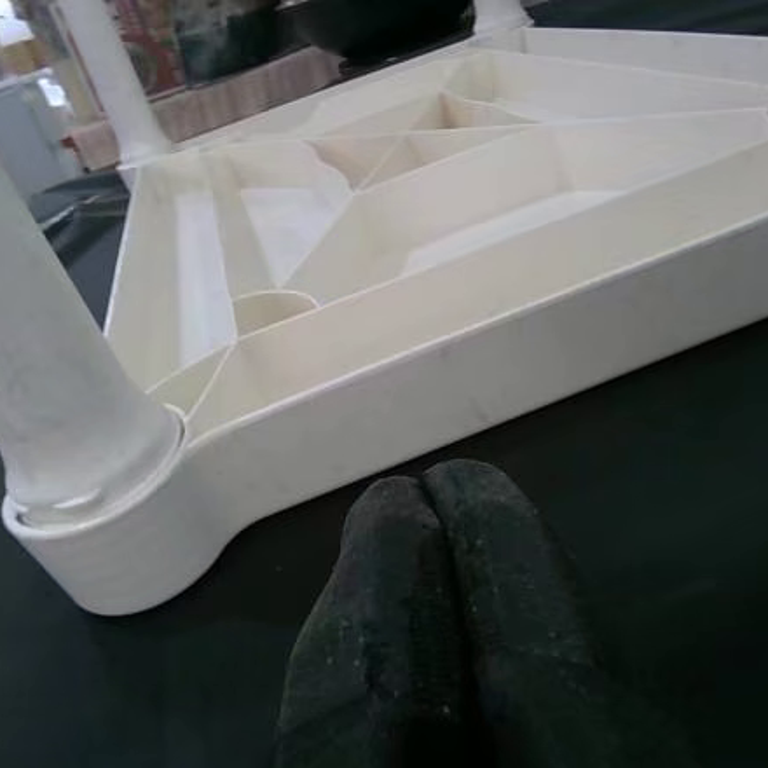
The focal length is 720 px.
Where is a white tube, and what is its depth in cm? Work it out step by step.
Position in the image: (142, 140)
Opposite edges: (94, 84), (132, 68)
Size in pixels = sqrt((132 - 94)^2 + (84 - 68)^2) = 41 px
Real size: about 3.2 cm
Distance from the camera = focal length * real size / size in pixels = 720 * 3.2 / 41 = 56.2 cm
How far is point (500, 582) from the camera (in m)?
0.067
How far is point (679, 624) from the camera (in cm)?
14.6
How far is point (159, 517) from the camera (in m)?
0.176
